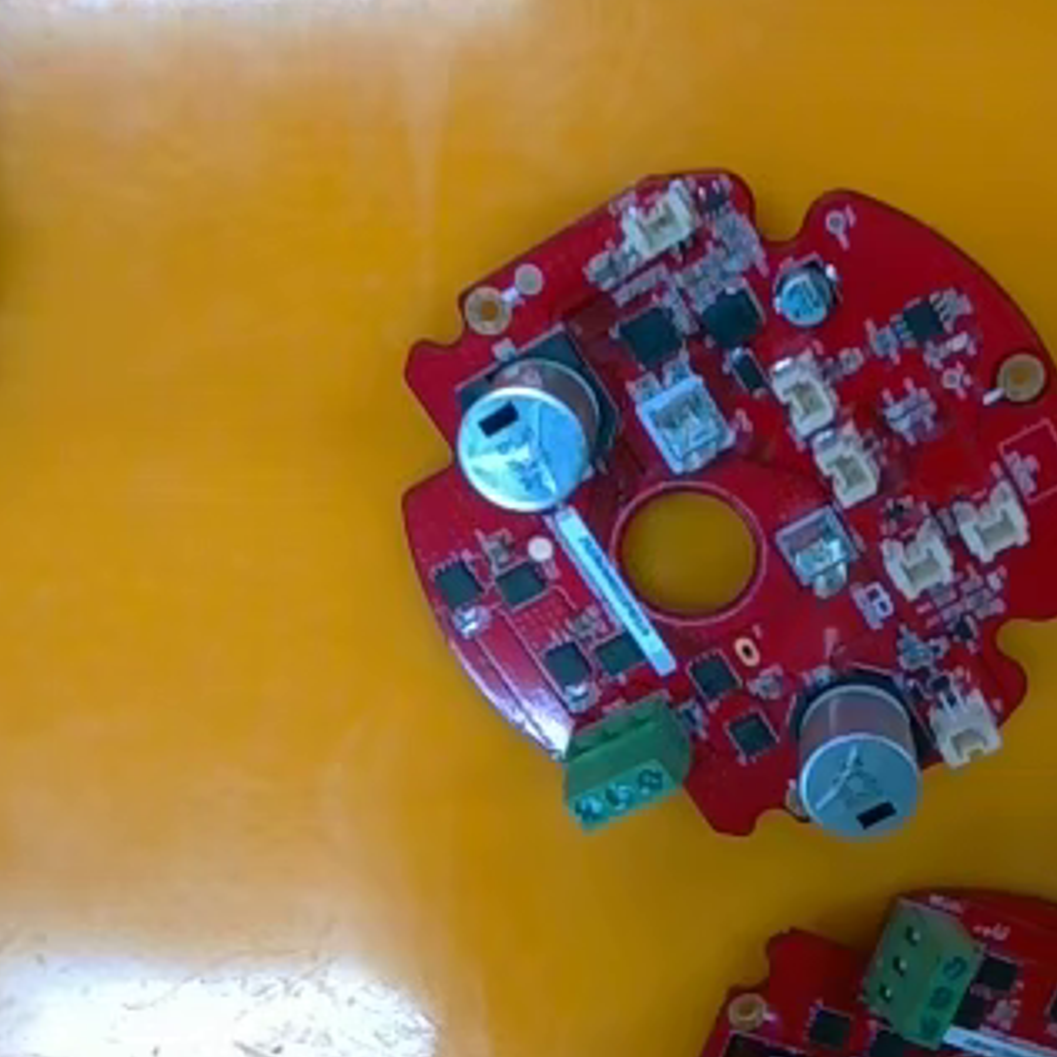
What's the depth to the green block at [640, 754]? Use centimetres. 17.9
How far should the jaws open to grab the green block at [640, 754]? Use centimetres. 1.9
